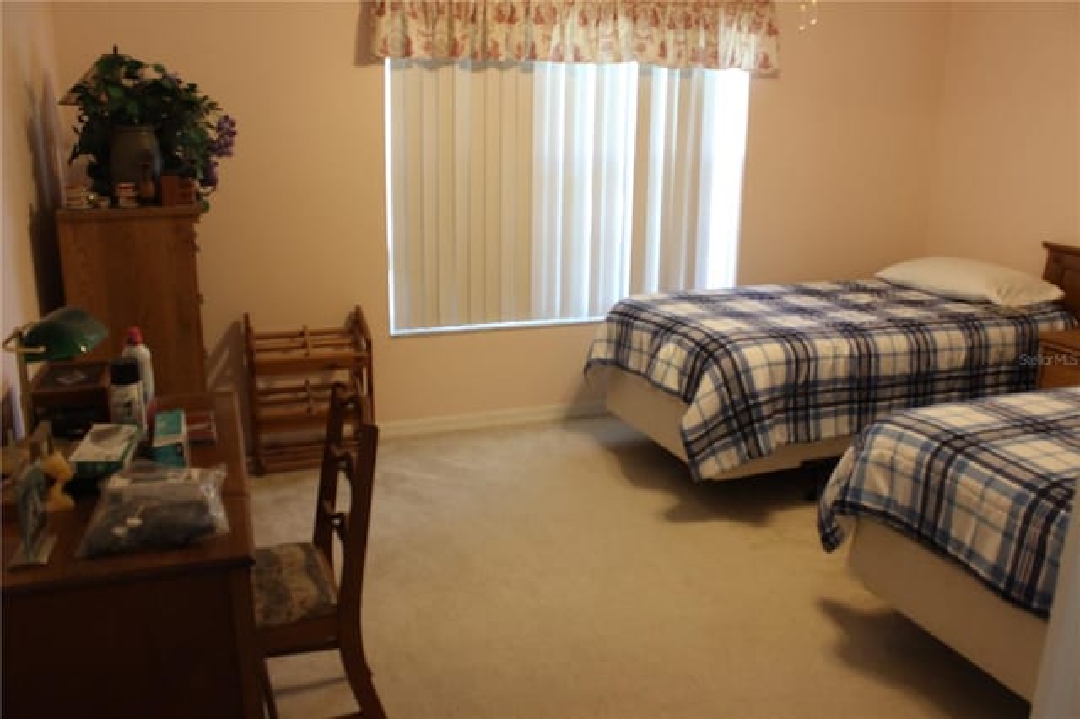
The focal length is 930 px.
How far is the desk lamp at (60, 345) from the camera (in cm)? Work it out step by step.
Endpoints: (106, 328), (23, 413)
Actual size ≈ 22.2 cm
Size in the image = sqrt((106 - 23)^2 + (413 - 328)^2) = 119 px
Depth = focal length * actual size / size in the image = 930 * 22.2 / 119 = 173.5 cm
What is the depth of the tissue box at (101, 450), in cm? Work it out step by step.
Endpoints: (126, 424), (81, 478)
Actual size ≈ 13.7 cm
Size in the image = sqrt((126 - 81)^2 + (478 - 424)^2) = 70 px
Depth = focal length * actual size / size in the image = 930 * 13.7 / 70 = 182.0 cm
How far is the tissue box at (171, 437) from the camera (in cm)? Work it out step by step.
Endpoints: (170, 409), (170, 465)
Actual size ≈ 11.3 cm
Size in the image = 465 - 409 = 56 px
Depth = focal length * actual size / size in the image = 930 * 11.3 / 56 = 187.7 cm
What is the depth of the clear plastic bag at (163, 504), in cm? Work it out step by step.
Endpoints: (79, 544), (230, 527)
Actual size ≈ 25.5 cm
Size in the image = sqrt((230 - 79)^2 + (544 - 527)^2) = 152 px
Depth = focal length * actual size / size in the image = 930 * 25.5 / 152 = 156.0 cm
